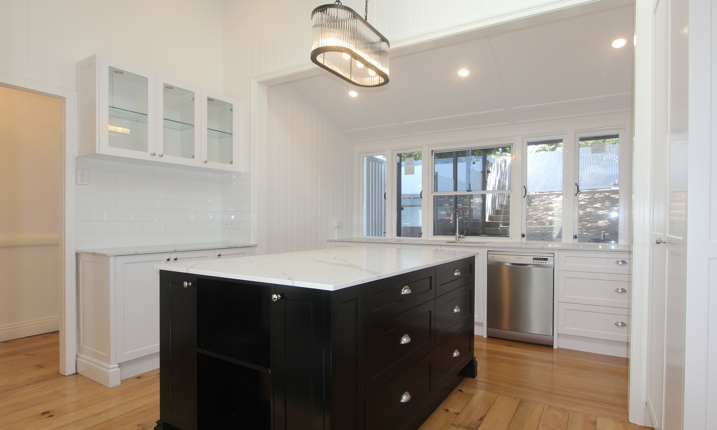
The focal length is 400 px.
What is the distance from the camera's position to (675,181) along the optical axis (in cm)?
152

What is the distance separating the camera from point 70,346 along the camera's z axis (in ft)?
9.06

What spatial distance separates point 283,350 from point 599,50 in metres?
3.09

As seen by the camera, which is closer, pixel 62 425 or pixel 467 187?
pixel 62 425

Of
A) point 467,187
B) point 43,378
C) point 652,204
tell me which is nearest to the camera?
point 652,204

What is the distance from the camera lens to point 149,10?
11.0 feet

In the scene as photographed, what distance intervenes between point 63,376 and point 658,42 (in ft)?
13.2

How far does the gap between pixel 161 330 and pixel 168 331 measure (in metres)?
0.04

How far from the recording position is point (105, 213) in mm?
3010

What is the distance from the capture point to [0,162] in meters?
3.53

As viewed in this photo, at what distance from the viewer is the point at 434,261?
2.11 metres

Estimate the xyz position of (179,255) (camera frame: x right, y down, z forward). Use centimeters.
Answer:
(-130, 30, 290)

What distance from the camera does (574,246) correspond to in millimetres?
3321

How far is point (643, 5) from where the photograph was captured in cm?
209

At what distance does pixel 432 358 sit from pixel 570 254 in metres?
1.81

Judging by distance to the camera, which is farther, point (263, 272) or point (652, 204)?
point (652, 204)

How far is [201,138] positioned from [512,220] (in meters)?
3.04

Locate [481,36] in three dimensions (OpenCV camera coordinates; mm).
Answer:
(811, -1169, 2644)

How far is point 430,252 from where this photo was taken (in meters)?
2.64

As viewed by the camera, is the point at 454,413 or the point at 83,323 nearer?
the point at 454,413

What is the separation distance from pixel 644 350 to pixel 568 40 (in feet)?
7.16

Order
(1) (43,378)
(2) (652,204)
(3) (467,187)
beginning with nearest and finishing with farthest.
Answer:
(2) (652,204) → (1) (43,378) → (3) (467,187)

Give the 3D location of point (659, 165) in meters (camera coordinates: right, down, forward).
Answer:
(1.42, -0.23, 1.86)
